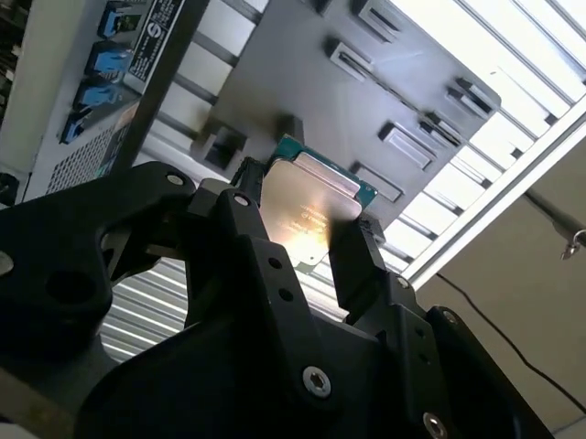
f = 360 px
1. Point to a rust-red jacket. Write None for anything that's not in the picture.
None
2. How far off is the cpu from whoever took this picture? No need to be exact. Reply in plain English. Write None for anything that's not in the picture.
From the lens, the cpu is about 0.14 m away.
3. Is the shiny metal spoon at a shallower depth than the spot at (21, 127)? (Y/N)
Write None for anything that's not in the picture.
None
